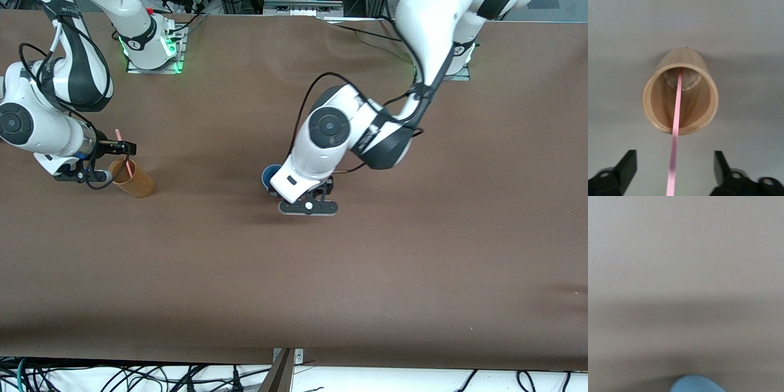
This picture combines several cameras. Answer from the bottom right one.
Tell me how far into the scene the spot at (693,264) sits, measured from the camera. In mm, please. 340 millimeters
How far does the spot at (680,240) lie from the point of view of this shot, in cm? 33.3 centimeters
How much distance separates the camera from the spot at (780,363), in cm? 38.2 centimeters
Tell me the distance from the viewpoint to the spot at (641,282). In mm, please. 334 millimeters
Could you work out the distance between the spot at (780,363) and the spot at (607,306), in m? 0.211 meters
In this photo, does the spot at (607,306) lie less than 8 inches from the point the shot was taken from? no
